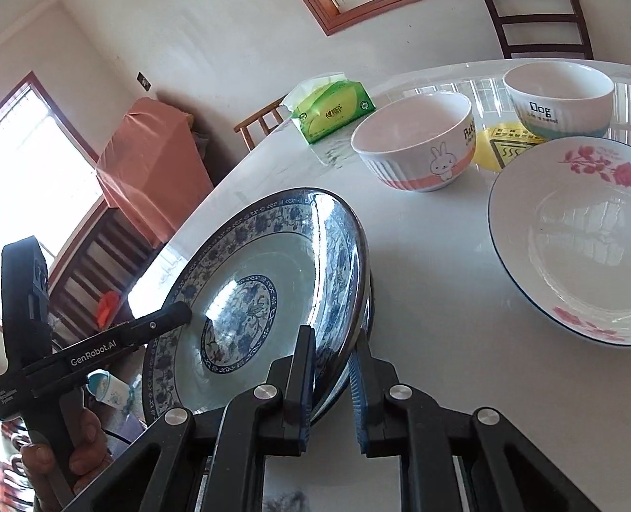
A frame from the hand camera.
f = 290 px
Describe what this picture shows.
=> A black gripper is at a blue-and-white patterned plate on a pale, shiny table that also holds two cartoon animal bowls, a dish with pink flowers and a green tissue pack.
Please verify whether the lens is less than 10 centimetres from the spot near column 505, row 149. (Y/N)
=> N.
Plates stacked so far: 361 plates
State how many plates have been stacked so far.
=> So far, 361 plates have been stacked.
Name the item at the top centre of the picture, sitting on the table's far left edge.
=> A green tissue pack
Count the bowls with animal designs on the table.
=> There are two.
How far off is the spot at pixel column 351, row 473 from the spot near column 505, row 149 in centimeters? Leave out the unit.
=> 29.9
